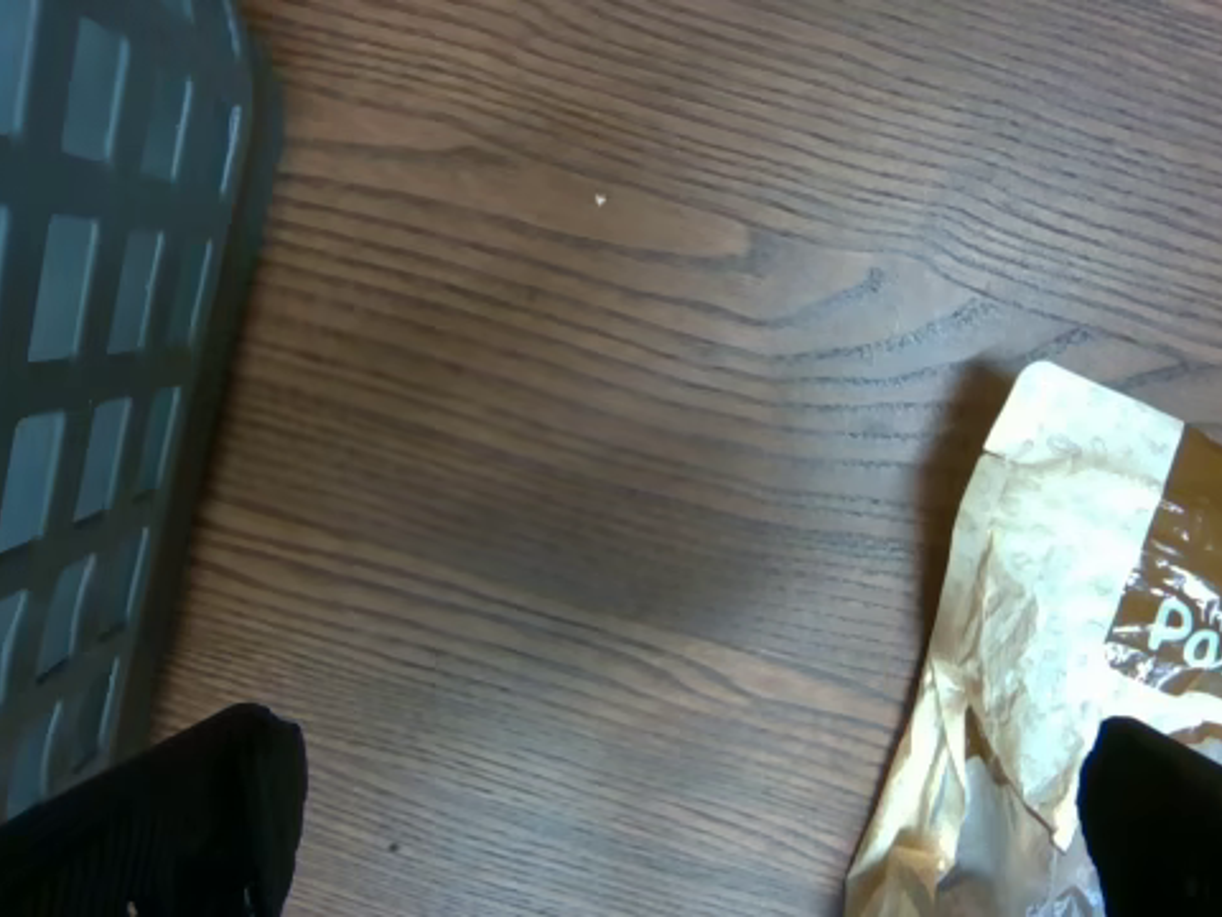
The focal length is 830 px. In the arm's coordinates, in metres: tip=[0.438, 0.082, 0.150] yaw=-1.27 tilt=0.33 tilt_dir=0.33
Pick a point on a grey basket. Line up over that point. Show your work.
Grey basket: at (72, 115)
Where the gripper would land: (684, 507)
Gap right in the image ≈ -0.103 m
Gap up in the image ≈ 0.084 m
Image right, in the arm's axes = (cos(yaw), sin(yaw)) = (cos(-1.27), sin(-1.27)) = (0.296, -0.955)
Image up, in the arm's axes = (-sin(yaw), cos(yaw)) = (0.955, 0.296)
Move = gap right × image right + gap up × image up = -0.103 × (0.296, -0.955) + 0.084 × (0.955, 0.296) = (0.050, 0.123) m
New position = tip + move = (0.438, 0.082) + (0.050, 0.123) = (0.488, 0.205) m
Distance to move = √(0.050² + 0.123²) = 0.133 m
Lined up to begin with (within 0.02 m)? 0.133 ≥ 0.02, so no
